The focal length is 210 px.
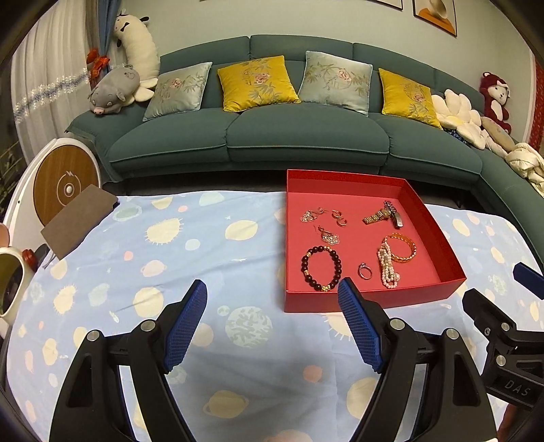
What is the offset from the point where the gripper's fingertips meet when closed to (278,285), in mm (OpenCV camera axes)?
(7, 34, 122)

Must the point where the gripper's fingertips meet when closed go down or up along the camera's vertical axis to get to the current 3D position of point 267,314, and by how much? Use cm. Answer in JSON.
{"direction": "down", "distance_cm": 6.2}

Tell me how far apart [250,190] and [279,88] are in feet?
1.99

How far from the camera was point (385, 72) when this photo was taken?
3.135ft

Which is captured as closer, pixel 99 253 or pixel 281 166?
pixel 99 253

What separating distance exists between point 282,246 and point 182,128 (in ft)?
2.79

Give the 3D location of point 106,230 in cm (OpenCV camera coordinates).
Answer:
(-33.4, 0.3, 32.6)

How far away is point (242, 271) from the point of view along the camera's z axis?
0.27 m

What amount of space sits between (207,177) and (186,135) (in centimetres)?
41.1

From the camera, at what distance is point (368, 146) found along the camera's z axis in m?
0.77

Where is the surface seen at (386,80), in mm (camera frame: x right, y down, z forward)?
(720, -941, 945)

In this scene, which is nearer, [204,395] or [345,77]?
[204,395]

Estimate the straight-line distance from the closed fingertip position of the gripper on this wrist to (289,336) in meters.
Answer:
0.11

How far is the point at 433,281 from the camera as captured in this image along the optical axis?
0.779 ft

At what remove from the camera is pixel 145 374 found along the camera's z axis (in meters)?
0.05

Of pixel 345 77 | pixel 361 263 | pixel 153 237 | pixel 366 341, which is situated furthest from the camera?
pixel 345 77

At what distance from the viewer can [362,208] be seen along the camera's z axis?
0.36m

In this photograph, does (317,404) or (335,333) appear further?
(335,333)

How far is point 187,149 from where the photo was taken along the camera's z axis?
82.4 cm

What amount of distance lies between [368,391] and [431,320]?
0.13m

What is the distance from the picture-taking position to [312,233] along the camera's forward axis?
0.32 metres

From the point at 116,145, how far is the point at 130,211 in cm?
84.1

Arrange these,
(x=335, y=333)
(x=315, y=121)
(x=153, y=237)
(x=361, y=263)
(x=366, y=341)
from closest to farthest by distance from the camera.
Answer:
(x=366, y=341) → (x=335, y=333) → (x=361, y=263) → (x=153, y=237) → (x=315, y=121)

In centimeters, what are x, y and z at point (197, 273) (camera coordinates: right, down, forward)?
(-10.1, 6.0, 26.5)

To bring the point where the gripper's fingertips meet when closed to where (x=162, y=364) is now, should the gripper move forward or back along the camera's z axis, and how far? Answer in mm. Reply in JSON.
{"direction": "back", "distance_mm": 73}

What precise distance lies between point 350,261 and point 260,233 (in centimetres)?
13.7

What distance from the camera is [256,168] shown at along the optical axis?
0.92m
